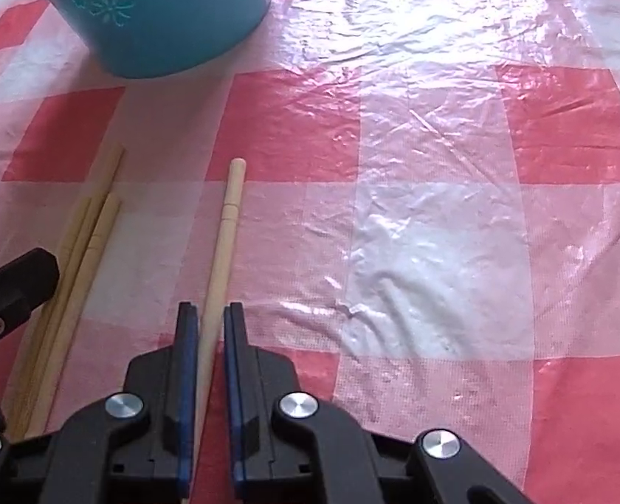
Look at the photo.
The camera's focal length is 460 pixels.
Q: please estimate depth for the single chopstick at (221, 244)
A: About 145 millimeters.
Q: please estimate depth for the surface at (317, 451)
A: About 73 millimeters.
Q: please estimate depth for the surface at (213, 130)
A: About 169 millimeters.
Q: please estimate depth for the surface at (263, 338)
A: About 128 millimeters.
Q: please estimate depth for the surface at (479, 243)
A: About 131 millimeters.
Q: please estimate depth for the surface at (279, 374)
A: About 97 millimeters.
